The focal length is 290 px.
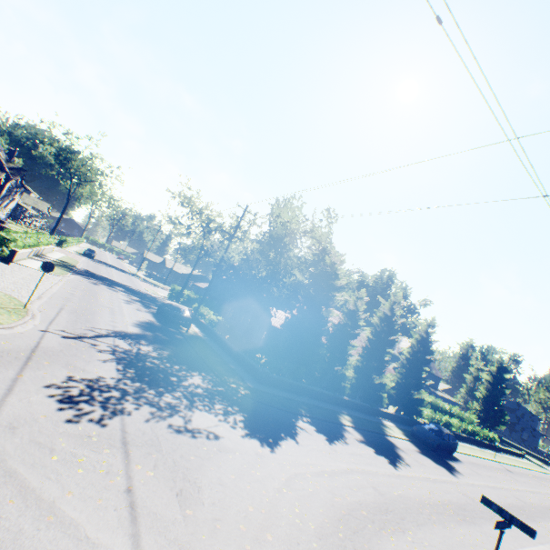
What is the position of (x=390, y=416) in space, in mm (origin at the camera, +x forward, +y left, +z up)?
(25680, -10283, -12681)

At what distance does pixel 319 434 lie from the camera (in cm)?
1424

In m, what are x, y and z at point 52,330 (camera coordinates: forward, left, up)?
(12.36, 9.32, -2.36)

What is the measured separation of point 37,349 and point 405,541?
1303cm

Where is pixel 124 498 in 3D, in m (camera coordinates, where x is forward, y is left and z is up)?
(5.62, 2.88, -4.29)

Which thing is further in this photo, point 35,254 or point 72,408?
point 35,254

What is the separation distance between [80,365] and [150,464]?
210 inches

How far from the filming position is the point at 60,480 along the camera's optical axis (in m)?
5.41

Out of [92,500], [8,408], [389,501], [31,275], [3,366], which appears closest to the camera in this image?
[92,500]

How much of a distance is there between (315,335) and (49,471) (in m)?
17.3

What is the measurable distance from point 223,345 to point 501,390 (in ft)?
207

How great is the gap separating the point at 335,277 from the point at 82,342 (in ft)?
51.9

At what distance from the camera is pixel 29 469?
17.6ft

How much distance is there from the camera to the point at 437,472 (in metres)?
16.6

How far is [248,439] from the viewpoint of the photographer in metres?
10.3

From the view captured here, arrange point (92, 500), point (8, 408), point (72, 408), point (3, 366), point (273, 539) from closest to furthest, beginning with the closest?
point (92, 500), point (273, 539), point (8, 408), point (72, 408), point (3, 366)

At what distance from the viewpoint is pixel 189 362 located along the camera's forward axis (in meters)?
16.6

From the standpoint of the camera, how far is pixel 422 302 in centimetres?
7842

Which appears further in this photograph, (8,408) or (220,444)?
(220,444)

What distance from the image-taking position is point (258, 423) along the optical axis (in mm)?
12157

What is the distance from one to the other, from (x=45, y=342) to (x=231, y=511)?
9.12 m

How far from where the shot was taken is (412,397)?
95.2 feet

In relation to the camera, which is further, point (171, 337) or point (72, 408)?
point (171, 337)
